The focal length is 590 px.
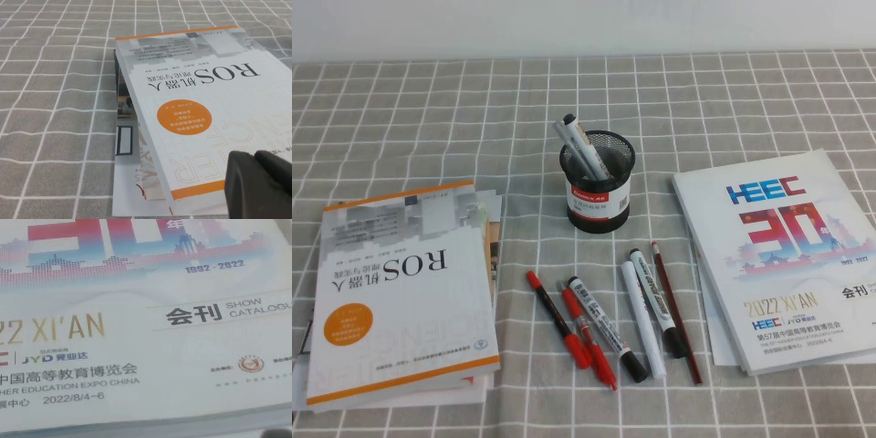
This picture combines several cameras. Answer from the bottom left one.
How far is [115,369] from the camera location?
282mm

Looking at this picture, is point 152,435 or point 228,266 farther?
point 228,266

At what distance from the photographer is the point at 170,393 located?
27.1cm

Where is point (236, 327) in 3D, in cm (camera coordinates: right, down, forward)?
(4.5, 0.0, 30.2)

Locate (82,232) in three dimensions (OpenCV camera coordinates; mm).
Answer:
(-39, -59, 367)

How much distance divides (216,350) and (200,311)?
0.029 meters

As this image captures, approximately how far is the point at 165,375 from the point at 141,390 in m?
0.015

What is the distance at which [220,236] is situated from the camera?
361 millimetres

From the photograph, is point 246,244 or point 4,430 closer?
point 4,430

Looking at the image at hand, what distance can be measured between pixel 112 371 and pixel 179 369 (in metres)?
0.031

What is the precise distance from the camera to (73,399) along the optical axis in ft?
0.877

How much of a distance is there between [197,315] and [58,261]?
9.1 cm

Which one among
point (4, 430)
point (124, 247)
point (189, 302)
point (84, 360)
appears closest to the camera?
point (4, 430)

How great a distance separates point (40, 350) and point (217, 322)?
0.295 ft

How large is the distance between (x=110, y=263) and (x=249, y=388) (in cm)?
11.6

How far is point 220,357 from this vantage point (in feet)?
0.943

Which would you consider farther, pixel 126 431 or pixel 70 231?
pixel 70 231

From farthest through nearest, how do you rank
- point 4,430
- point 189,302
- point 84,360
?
point 189,302
point 84,360
point 4,430

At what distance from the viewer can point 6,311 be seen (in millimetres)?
312

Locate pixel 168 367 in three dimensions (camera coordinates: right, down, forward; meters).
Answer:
(0.011, 0.018, 0.283)

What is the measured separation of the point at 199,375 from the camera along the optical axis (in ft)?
0.915

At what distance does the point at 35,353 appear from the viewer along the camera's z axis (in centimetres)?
28.9

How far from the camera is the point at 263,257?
0.345 meters
